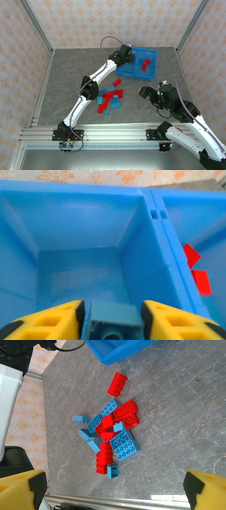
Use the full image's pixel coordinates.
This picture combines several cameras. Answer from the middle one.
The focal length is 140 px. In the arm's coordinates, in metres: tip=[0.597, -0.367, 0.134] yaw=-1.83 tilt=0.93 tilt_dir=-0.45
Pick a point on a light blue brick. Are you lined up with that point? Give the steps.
Light blue brick: pixel (113, 316)
Going straight down, the gripper lands at: (113, 306)
Error right in the image ≈ -0.003 m
Error up in the image ≈ -0.007 m
Image right, in the arm's axes = (cos(yaw), sin(yaw)) = (cos(-1.83), sin(-1.83)) = (-0.256, -0.967)
Image up, in the arm's axes = (-sin(yaw), cos(yaw)) = (0.967, -0.256)
Move = error right × image right + error up × image up = -0.003 × (-0.256, -0.967) + (-0.007) × (0.967, -0.256) = (-0.006, 0.005) m
Target = tip + move = (0.597, -0.367) + (-0.006, 0.005) = (0.591, -0.362) m
Distance to move = √((-0.006)² + 0.005²) = 0.008 m
Lined up (within 0.02 m)? 0.008 < 0.02, so yes
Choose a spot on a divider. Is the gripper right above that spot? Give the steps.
Divider: pixel (166, 251)
Going straight down, the gripper lands at: (113, 306)
Error right in the image ≈ 0.047 m
Error up in the image ≈ 0.046 m
Image right, in the arm's axes = (cos(yaw), sin(yaw)) = (cos(-1.83), sin(-1.83)) = (-0.256, -0.967)
Image up, in the arm's axes = (-sin(yaw), cos(yaw)) = (0.967, -0.256)
Move = error right × image right + error up × image up = 0.047 × (-0.256, -0.967) + 0.046 × (0.967, -0.256) = (0.032, -0.057) m
Target = tip + move = (0.597, -0.367) + (0.032, -0.057) = (0.629, -0.424) m
Distance to move = √(0.032² + (-0.057)²) = 0.065 m
Lined up (within 0.02 m)? 0.065 ≥ 0.02, so no
